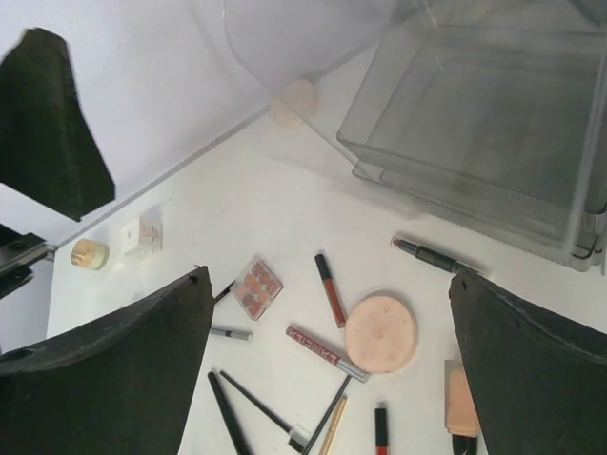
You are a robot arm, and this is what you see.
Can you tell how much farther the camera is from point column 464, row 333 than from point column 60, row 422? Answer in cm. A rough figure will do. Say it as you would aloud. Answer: Six centimetres
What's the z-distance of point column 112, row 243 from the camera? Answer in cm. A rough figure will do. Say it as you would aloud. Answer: Eighty-eight centimetres
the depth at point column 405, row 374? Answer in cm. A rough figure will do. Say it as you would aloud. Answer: Forty-five centimetres
